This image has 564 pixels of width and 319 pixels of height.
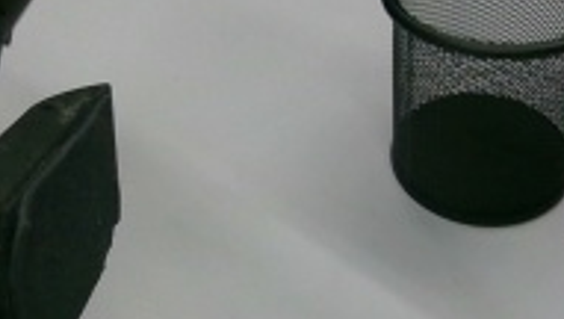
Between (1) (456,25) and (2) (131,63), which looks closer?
(1) (456,25)

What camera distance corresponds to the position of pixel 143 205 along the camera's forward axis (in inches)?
12.26

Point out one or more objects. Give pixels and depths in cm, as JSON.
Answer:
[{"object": "cup", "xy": [497, 75], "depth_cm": 22.1}]

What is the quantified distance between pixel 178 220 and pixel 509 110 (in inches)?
6.11

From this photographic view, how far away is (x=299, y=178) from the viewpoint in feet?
1.024

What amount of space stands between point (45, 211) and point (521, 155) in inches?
8.49

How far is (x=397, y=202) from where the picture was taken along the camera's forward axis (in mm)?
296

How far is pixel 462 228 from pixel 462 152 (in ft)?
0.137

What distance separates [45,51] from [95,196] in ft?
1.166

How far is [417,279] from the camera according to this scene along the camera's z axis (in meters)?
0.267

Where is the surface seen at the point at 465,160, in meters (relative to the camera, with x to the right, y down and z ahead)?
(0.074, 0.000, 0.260)

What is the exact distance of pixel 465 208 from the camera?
0.278 meters

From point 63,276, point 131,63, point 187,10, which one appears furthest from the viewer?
point 187,10

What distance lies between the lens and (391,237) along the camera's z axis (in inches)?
11.15

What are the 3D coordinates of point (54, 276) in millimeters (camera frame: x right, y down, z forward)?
(-26, 13, 76)

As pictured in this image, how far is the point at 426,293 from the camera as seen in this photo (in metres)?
0.263

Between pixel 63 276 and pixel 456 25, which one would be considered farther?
pixel 456 25

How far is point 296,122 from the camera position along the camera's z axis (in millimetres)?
340
